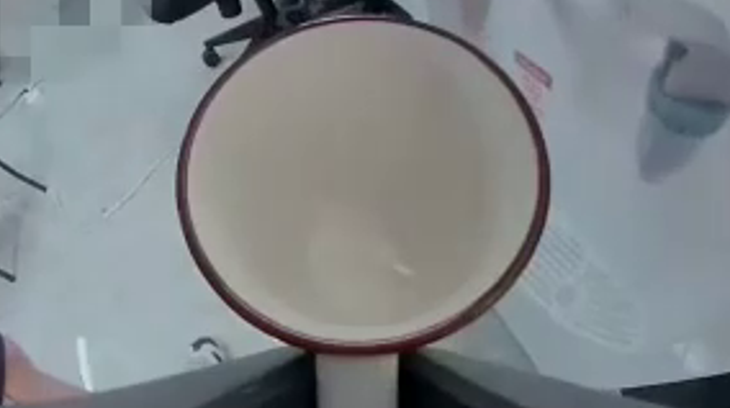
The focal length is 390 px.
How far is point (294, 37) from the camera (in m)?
0.106
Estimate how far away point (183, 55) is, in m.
1.475
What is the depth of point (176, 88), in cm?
137.5
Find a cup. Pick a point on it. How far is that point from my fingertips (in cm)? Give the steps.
Where the fingertips would meet: pixel (351, 336), depth ~ 10.7 cm
Cup: pixel (361, 180), depth ~ 10.0 cm
Ahead = object depth - fingertip depth = 10.0 - 10.7 = -0.7 cm
Right of the fingertips ~ 0.3 cm
Down from the fingertips ~ -4.6 cm
Distance = sqrt(ahead**2 + right**2 + down**2) = sqrt((-0.7)**2 + 0.3**2 + (-4.6)**2) = 4.7 cm
